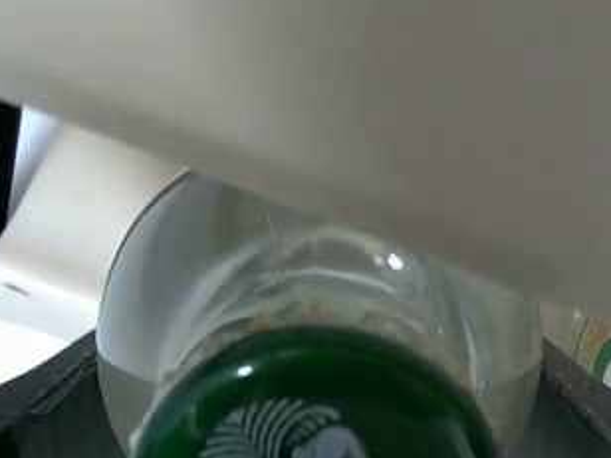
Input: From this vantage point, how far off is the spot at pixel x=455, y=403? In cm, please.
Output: 7.7 cm
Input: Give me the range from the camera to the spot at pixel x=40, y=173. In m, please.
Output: 0.230 m
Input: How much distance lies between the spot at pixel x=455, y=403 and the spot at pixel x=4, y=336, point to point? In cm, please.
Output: 19.6 cm
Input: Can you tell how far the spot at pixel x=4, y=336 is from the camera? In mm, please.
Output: 242 mm
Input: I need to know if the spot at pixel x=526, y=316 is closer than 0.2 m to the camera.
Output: yes
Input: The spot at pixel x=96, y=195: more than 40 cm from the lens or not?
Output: no
